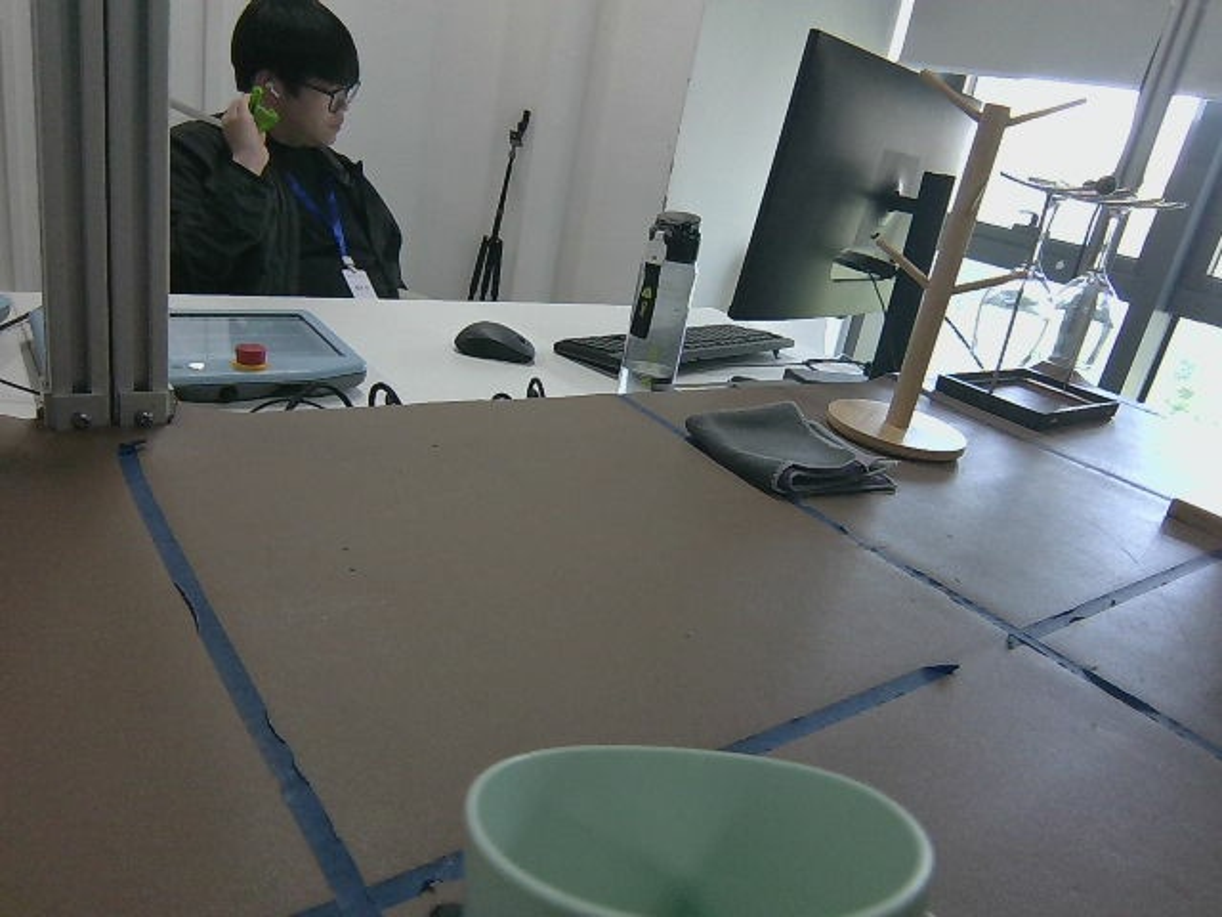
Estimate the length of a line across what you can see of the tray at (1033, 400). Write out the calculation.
Actual span ≈ 17.6 cm
Opposite edges: (950, 374), (1098, 420)
Apparent span = sqrt((1098 - 950)^2 + (420 - 374)^2) = 155 px
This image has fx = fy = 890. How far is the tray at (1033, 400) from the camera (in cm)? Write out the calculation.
Distance = focal length * actual span / apparent span = 890 * 17.6 / 155 = 101.1 cm
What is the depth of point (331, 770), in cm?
31.7
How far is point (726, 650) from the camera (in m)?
0.438
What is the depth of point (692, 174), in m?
2.341
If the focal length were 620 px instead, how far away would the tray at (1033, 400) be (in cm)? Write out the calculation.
Distance = focal length * actual span / apparent span = 620 * 17.6 / 155 = 70.4 cm
